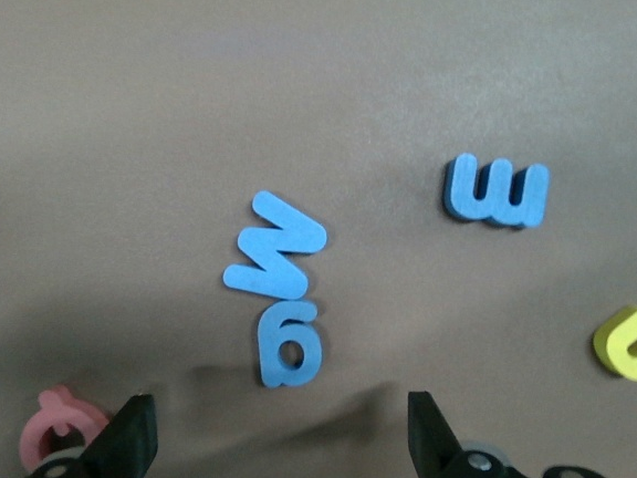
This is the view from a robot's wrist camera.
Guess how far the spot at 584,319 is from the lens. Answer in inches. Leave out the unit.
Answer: 6.7
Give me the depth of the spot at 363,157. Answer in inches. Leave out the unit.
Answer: 6.7
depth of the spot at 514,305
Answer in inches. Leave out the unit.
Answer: 6.7
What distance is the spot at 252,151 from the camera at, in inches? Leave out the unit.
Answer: 6.6
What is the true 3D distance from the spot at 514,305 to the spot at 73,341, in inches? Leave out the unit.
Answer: 6.9
